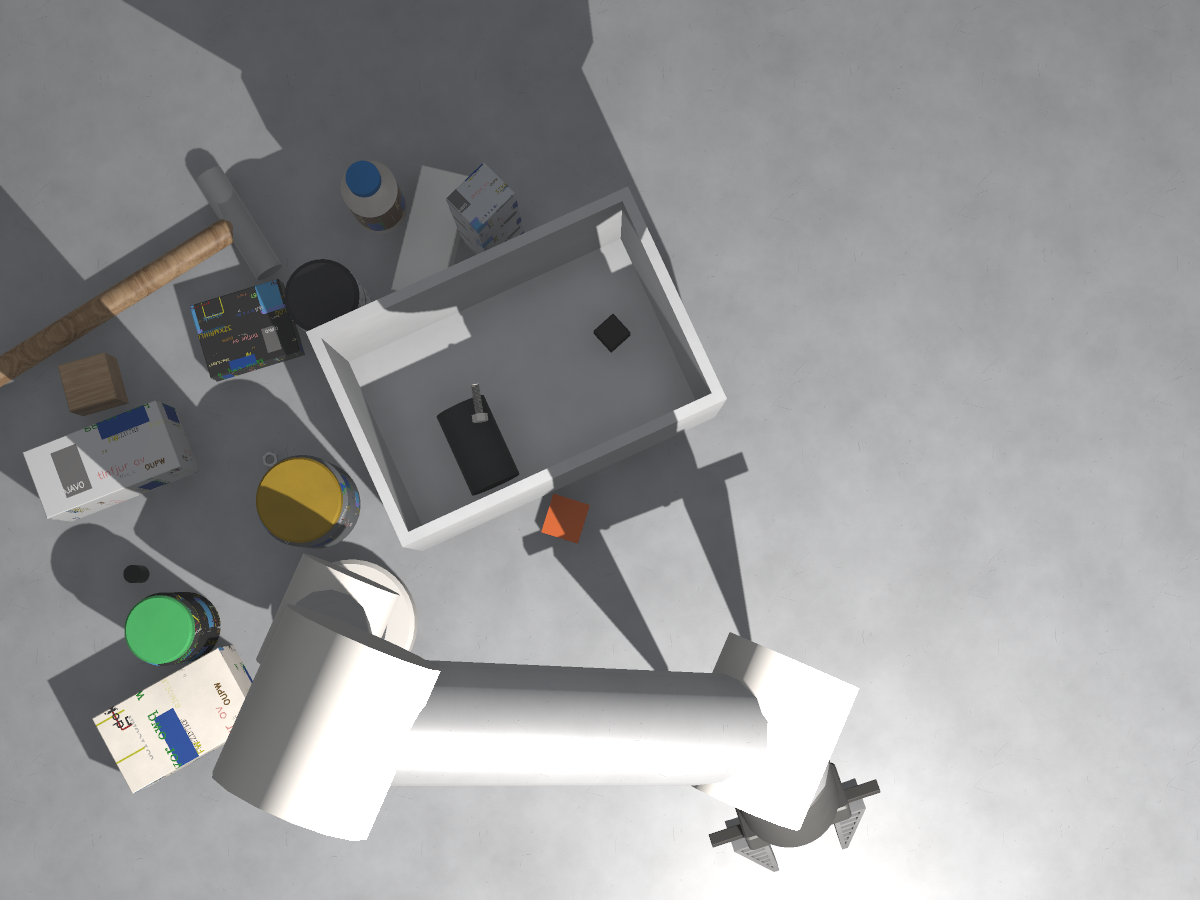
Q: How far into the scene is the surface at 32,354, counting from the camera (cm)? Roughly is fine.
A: 167 cm
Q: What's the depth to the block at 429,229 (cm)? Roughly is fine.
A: 167 cm
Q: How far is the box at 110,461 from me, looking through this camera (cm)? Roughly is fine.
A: 161 cm
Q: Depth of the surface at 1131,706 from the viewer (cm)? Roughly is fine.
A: 167 cm
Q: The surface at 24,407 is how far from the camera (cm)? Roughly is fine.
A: 169 cm
